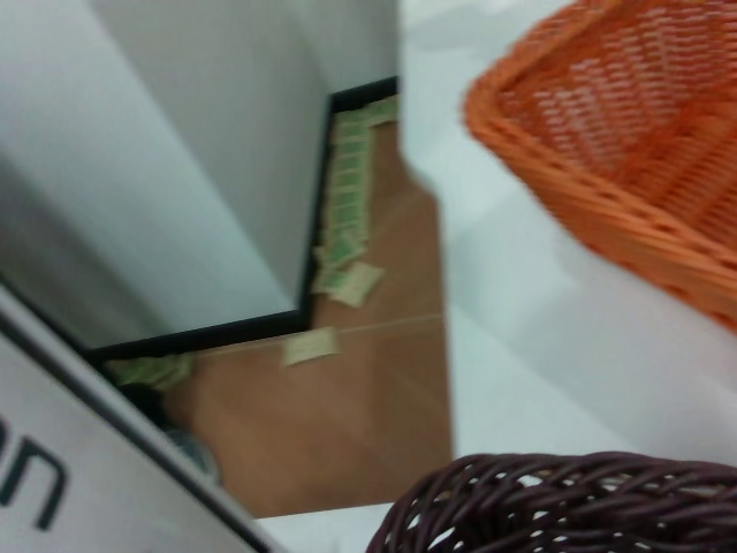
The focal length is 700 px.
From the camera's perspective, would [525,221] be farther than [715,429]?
Yes

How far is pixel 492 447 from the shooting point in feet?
0.99

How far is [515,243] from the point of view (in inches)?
14.92

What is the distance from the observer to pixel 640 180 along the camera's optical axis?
38.0cm

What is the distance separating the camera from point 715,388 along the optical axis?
0.28 meters

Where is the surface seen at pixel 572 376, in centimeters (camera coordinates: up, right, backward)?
(-4.4, 8.7, -31.1)

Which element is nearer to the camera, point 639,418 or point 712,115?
point 639,418

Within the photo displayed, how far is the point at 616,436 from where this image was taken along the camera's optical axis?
0.28m

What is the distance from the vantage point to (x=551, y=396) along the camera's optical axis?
1.008ft

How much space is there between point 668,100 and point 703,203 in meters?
0.07

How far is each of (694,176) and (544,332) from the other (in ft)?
0.40

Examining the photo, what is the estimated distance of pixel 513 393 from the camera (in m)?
0.32

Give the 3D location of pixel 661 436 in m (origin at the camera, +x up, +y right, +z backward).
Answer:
(-0.063, 0.113, -0.279)

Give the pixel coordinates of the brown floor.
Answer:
[347, 381]

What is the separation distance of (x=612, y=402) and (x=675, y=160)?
15.7cm

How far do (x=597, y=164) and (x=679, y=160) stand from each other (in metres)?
0.04

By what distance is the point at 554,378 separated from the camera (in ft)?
1.03
